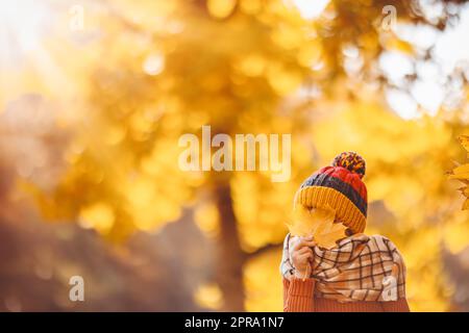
In this picture, how far from the camera is the child, in centimetres?
249 centimeters.
Report the depth value at the orange sweater. (in centimetres)
250 centimeters.
Depth-wise, which is further back, the spot at [93, 32] or the knitted hat?
The spot at [93, 32].
How far back from the lens is the plaid scarf at [353, 269], in centimetres?
248 centimeters.
What distance separates the knitted hat at [339, 190] from the orange sweater at [314, 304], in centimetres?
34 centimeters.
Say the depth of the spot at [244, 47]. (in centimetres)
280 centimeters.
